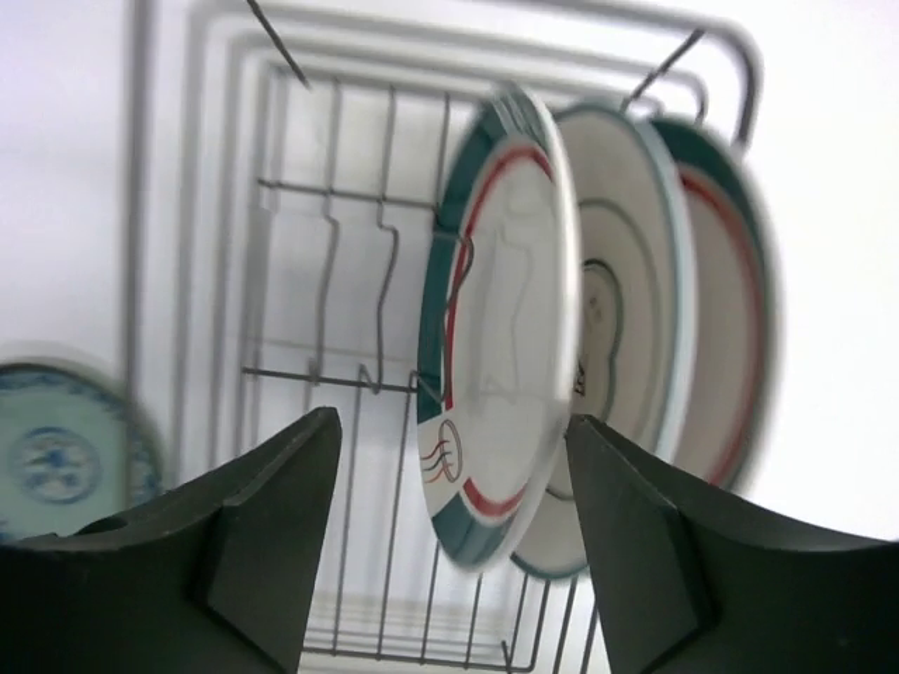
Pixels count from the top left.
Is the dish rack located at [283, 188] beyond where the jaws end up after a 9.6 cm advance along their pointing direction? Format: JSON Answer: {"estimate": true}
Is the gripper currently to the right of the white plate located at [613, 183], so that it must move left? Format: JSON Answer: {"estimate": false}
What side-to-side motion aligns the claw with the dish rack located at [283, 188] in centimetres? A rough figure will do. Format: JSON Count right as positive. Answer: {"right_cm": -10}
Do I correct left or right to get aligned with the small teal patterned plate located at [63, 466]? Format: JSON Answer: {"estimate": "left"}
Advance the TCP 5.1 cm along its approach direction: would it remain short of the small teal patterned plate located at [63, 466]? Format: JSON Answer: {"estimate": true}
